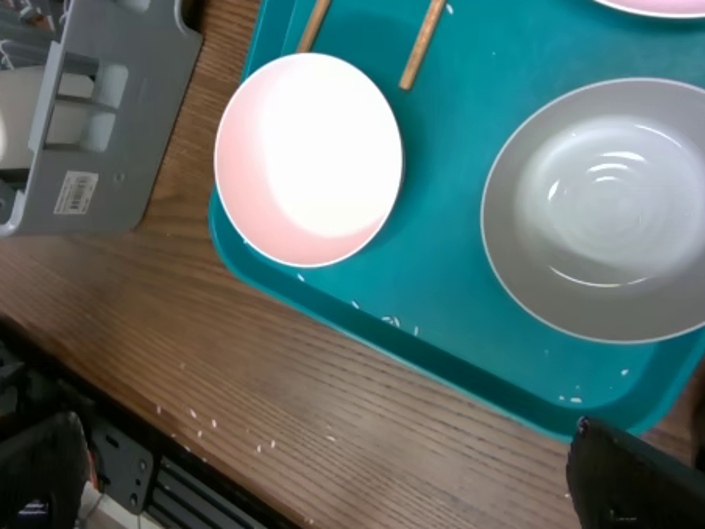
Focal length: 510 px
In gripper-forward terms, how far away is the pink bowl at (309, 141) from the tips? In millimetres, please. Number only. 241
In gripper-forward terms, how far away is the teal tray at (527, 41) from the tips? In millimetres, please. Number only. 225
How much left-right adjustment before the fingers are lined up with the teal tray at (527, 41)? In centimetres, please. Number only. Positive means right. +10.8
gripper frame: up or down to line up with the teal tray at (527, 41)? up
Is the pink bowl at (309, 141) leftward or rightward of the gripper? left
